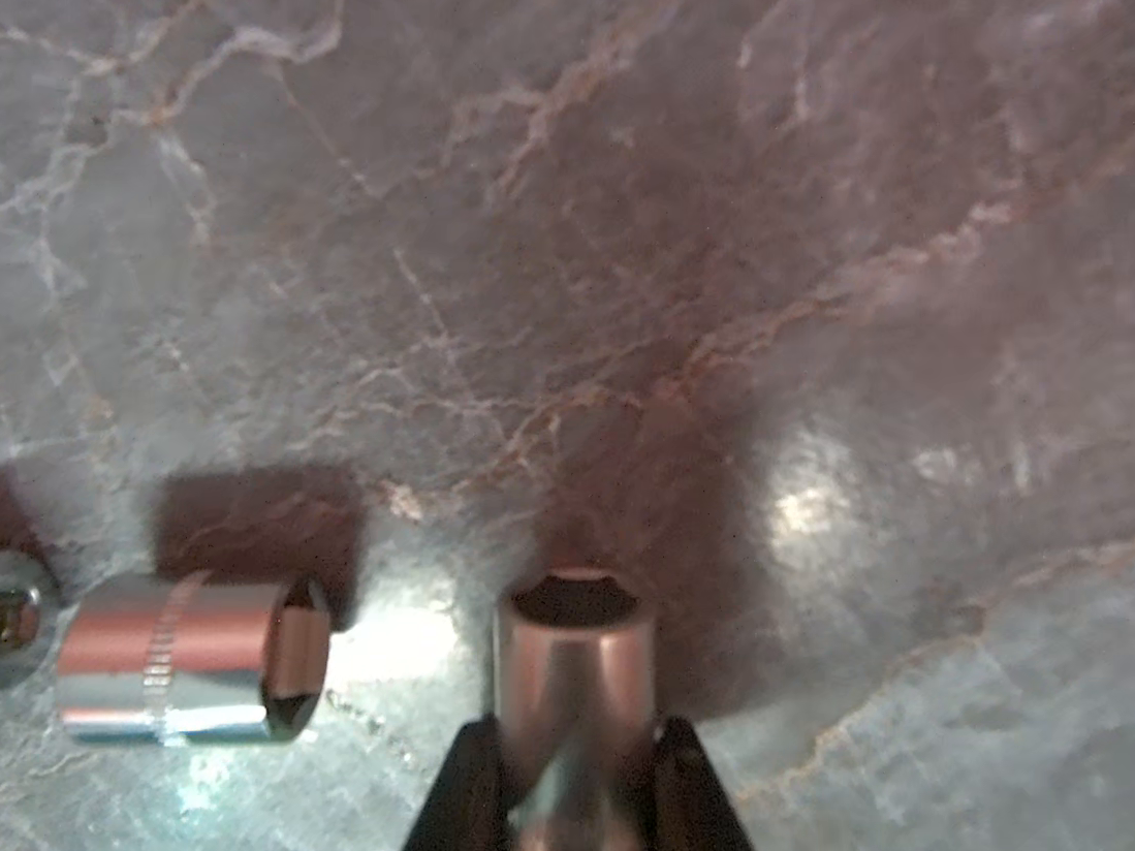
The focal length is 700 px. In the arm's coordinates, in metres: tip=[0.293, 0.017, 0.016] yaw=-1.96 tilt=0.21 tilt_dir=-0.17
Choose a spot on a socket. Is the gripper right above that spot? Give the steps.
Socket: at (575, 653)
Spot straight below the gripper: (576, 771)
Error right in the picture ≈ 0.000 m
Error up in the picture ≈ 0.025 m
Picture right, in the arm's axes = (cos(yaw), sin(yaw)) = (cos(-1.96), sin(-1.96)) = (-0.379, -0.925)
Picture up, in the arm's axes = (-sin(yaw), cos(yaw)) = (0.925, -0.379)
Move = error right · picture right + error up · picture up = 0.000 · (-0.379, -0.925) + 0.025 · (0.925, -0.379) = (0.023, -0.009) m
Goal = tip + move = (0.293, 0.017) + (0.023, -0.009) = (0.316, 0.008) m
Length of the move = √(0.023² + (-0.009)²) = 0.025 m
Lined up (within 0.02 m)? 0.025 ≥ 0.02, so no
